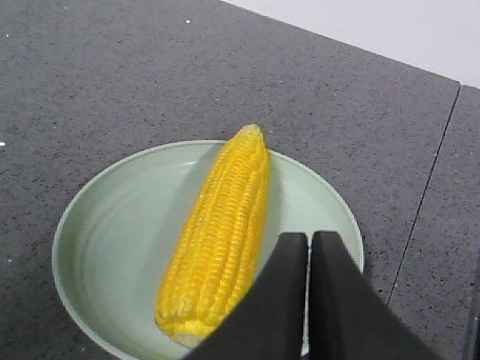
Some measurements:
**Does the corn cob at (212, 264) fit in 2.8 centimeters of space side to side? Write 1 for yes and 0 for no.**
0

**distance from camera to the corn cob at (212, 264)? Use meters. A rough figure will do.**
0.29 meters

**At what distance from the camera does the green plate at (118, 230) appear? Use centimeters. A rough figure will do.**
35 centimeters

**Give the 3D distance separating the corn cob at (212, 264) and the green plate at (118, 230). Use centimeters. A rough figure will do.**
9 centimeters

